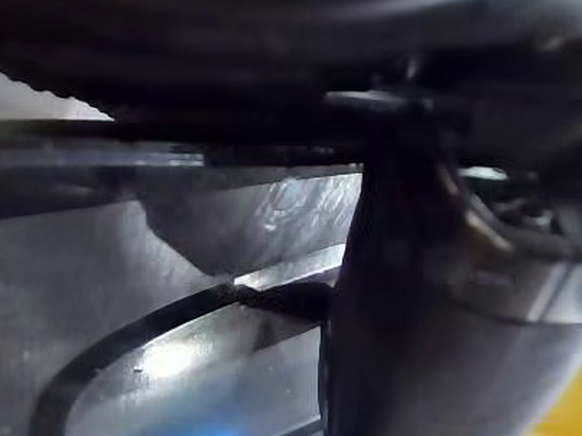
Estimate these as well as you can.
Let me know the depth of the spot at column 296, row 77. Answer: around 5.7 centimetres
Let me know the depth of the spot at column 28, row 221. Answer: around 5.9 centimetres
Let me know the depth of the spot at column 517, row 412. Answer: around 6.1 centimetres
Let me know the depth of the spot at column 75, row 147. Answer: around 5.7 centimetres
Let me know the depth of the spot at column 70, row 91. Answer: around 6.2 centimetres
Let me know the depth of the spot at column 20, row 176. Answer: around 5.4 centimetres
